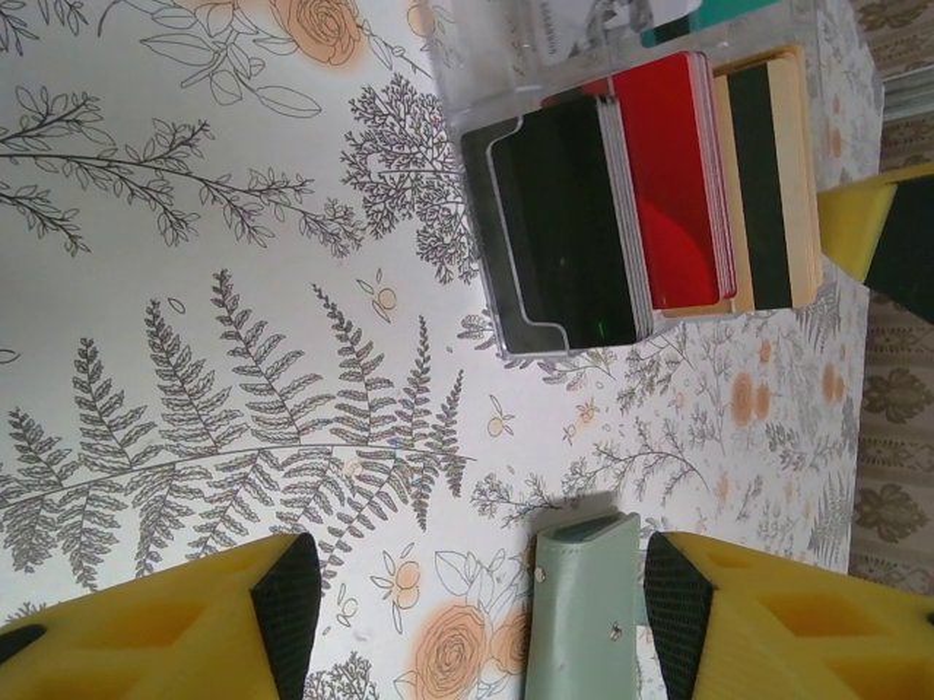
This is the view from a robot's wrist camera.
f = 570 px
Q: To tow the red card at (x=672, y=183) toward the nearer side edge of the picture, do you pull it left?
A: No.
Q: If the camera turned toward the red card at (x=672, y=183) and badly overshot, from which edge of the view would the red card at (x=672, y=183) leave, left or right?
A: Left.
